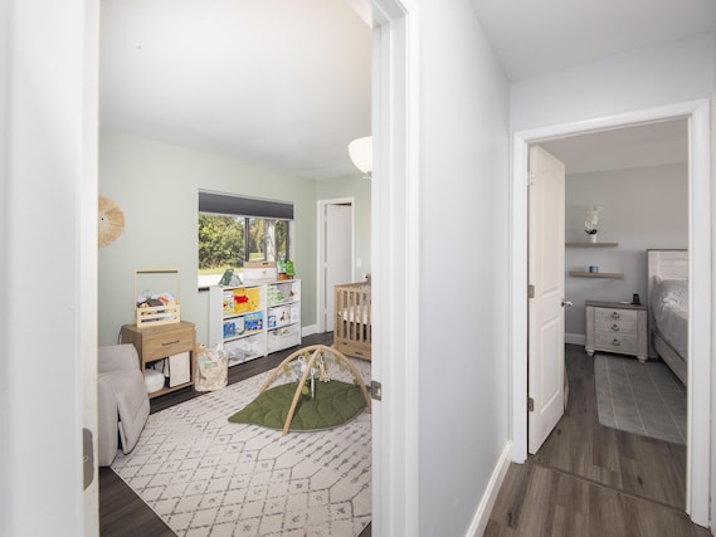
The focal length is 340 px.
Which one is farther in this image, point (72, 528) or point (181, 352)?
point (181, 352)

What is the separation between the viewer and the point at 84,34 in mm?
396

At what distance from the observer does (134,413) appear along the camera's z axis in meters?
2.40

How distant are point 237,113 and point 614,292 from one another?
5356 mm

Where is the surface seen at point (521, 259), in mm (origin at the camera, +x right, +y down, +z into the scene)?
(1085, -60, 2284)

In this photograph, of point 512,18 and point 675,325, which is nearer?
point 512,18

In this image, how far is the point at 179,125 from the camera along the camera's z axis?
306cm

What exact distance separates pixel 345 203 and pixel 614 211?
3883 millimetres

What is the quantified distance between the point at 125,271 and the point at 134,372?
49.0 inches

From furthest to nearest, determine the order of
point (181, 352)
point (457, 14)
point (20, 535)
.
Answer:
1. point (181, 352)
2. point (457, 14)
3. point (20, 535)

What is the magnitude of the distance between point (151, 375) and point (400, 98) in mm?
3216

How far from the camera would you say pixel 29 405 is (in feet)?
1.04

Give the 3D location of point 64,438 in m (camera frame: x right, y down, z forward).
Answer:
(-0.31, 0.18, 0.35)

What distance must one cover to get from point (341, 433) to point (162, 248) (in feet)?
8.76

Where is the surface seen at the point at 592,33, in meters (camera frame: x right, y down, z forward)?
(1.22, -1.23, 1.80)

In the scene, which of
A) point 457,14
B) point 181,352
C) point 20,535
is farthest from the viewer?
point 181,352

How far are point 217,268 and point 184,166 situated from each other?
1.31 metres

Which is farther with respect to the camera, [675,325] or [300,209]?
[300,209]

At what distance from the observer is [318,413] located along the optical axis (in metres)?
2.84

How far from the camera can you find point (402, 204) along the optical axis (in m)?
1.05

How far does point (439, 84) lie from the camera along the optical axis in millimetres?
1274

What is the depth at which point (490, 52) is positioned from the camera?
1909mm

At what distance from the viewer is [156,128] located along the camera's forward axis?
3153mm
